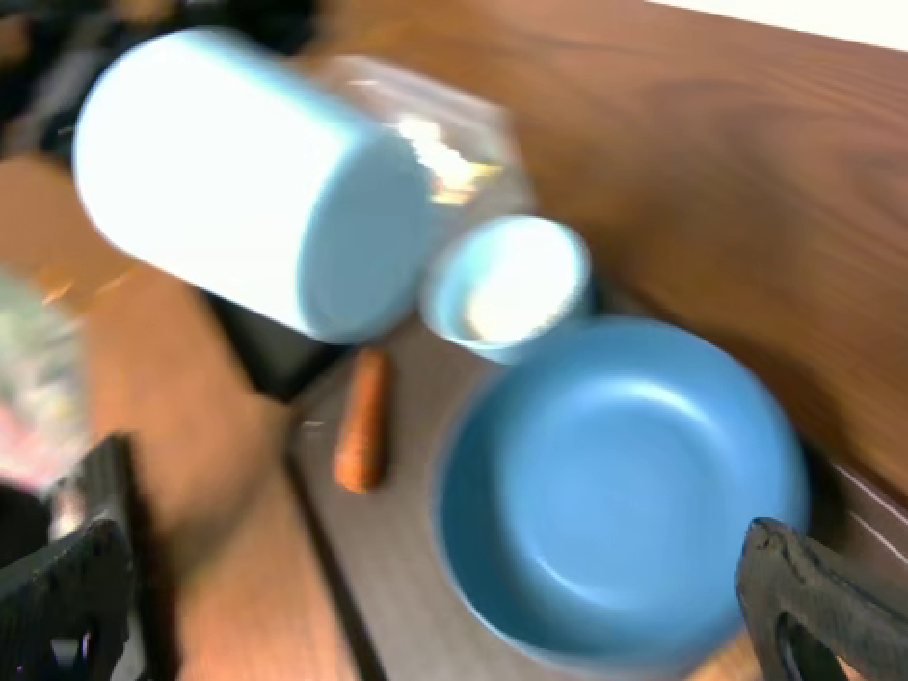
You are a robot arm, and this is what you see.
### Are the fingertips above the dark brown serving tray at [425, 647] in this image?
Yes.

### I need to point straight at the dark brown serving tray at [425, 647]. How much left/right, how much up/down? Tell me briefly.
0.000m right and 0.270m down, then it's aligned.

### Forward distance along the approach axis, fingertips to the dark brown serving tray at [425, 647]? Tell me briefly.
Close to 0.211m.

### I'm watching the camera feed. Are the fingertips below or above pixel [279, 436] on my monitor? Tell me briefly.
The fingertips appear below pixel [279, 436] in the picture.

